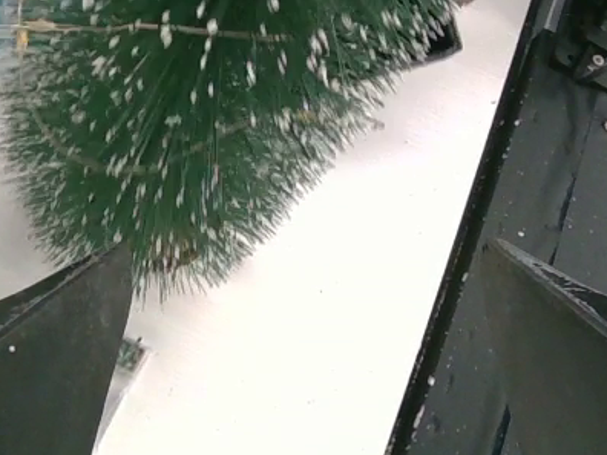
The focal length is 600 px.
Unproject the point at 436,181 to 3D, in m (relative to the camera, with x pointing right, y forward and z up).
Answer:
(0.099, 0.443, 0.034)

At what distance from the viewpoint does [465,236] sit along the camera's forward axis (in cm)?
44.0

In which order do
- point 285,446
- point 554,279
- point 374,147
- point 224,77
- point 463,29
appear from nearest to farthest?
point 554,279 < point 224,77 < point 285,446 < point 374,147 < point 463,29

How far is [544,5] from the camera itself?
503 millimetres

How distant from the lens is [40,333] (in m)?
0.101

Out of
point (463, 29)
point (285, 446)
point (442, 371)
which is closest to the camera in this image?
point (285, 446)

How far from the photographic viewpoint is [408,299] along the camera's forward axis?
0.417 metres

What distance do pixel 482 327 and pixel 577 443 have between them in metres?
0.335

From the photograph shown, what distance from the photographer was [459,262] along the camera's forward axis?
0.433m

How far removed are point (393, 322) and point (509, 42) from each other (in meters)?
0.258

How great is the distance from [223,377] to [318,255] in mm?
100

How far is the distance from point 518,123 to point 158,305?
305mm

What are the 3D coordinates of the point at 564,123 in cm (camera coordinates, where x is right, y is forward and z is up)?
(21.2, 47.6, 8.4)

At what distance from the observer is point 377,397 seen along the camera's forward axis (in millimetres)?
397

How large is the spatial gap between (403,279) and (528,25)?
255 mm

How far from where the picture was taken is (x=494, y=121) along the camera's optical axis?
1.543 ft

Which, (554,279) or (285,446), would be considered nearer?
(554,279)

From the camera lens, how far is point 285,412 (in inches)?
15.03

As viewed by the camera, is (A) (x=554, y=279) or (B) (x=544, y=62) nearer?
(A) (x=554, y=279)

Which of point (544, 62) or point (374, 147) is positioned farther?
point (544, 62)

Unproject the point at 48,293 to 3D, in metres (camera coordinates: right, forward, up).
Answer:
(-0.046, 0.108, -0.012)

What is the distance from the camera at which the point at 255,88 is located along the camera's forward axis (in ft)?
0.591

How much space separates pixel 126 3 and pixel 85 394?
11.4 cm
